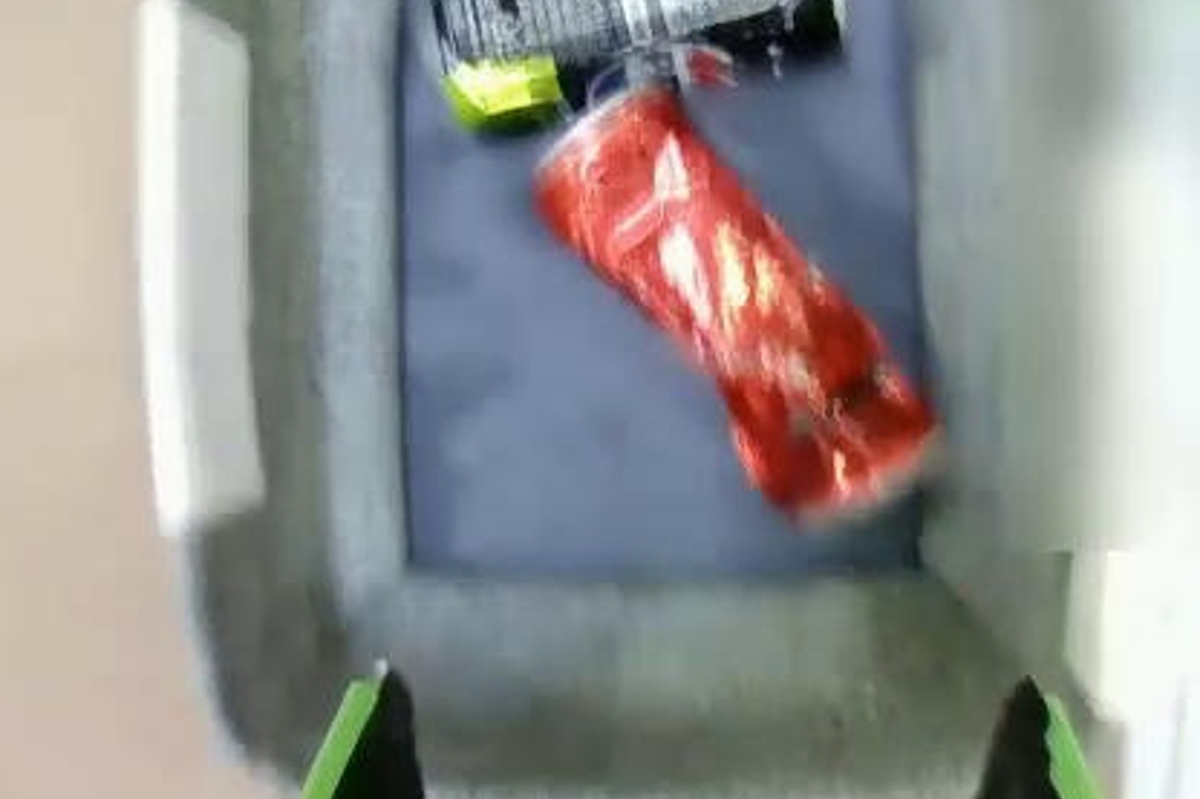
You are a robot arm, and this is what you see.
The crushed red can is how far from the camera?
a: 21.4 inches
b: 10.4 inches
b
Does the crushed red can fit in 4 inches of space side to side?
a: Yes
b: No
a
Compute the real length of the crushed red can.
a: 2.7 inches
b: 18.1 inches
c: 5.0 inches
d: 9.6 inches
c
